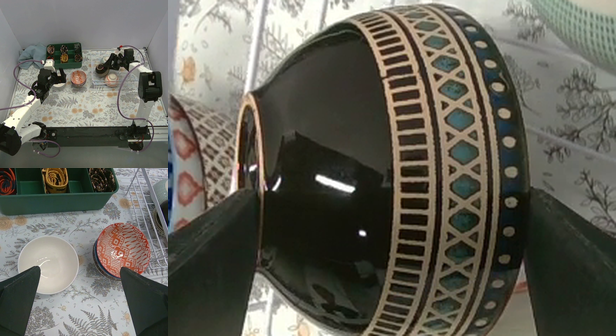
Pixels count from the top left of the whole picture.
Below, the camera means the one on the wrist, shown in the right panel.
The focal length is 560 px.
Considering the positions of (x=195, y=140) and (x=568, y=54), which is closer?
(x=568, y=54)

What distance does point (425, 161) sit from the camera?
5.09 inches

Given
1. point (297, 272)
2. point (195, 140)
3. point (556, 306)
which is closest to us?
point (556, 306)

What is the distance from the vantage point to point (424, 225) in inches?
5.08

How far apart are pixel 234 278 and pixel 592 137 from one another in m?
0.144

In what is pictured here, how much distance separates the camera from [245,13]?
36.0 cm

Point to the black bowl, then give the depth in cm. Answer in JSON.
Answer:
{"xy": [396, 195], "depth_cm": 12.9}

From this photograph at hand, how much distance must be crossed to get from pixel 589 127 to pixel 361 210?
118mm

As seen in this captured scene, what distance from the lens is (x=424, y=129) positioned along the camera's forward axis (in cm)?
13.1

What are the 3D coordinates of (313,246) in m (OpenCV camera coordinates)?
(-0.019, 0.019, 0.136)

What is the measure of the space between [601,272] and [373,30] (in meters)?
0.086

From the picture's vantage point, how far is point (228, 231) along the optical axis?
0.121m

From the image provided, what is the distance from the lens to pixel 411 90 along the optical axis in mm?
135

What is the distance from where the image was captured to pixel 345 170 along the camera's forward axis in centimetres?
13.2

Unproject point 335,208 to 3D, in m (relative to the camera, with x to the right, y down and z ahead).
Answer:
(-0.013, 0.009, 0.132)

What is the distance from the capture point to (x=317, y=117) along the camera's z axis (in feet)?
0.452

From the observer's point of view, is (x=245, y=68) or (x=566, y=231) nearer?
(x=566, y=231)
